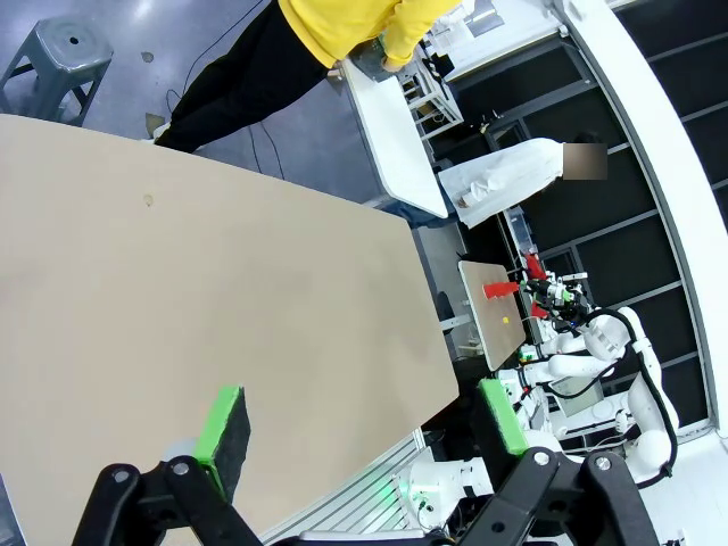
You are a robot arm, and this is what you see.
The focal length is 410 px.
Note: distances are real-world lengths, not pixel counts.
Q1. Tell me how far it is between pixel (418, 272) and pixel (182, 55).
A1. 176.5 centimetres.

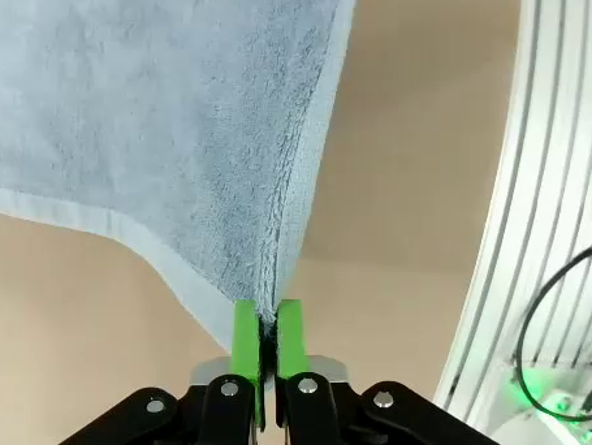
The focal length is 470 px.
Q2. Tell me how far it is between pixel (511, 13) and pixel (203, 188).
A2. 21.6 centimetres.

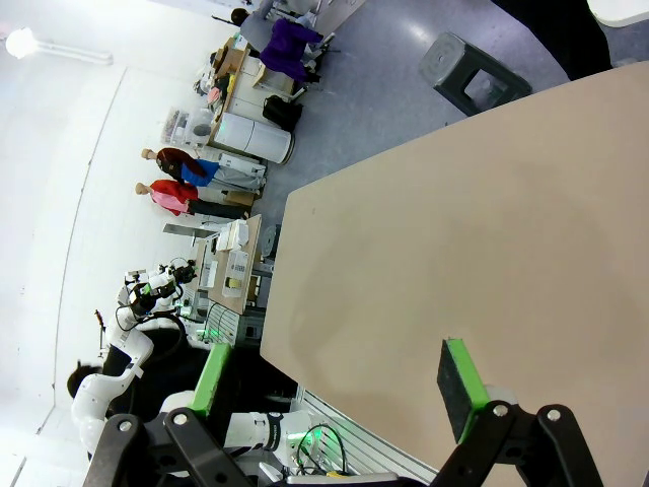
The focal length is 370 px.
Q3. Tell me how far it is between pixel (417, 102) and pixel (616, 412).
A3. 220.9 centimetres.

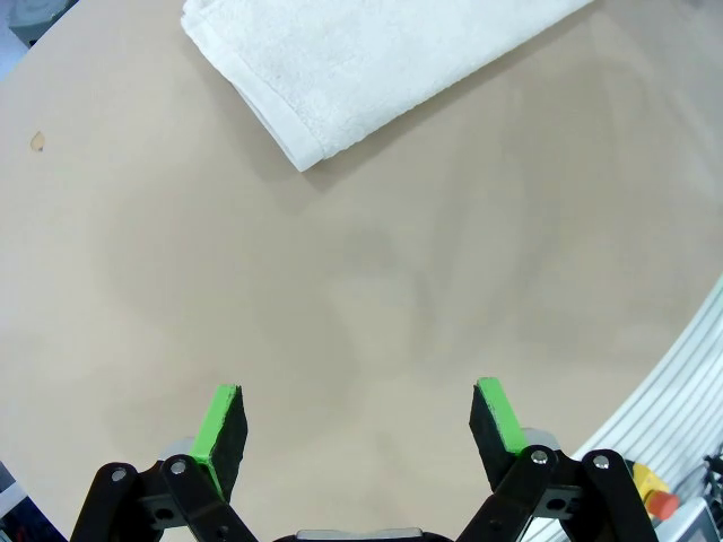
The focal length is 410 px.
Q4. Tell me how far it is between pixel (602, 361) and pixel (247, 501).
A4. 30.8 centimetres.

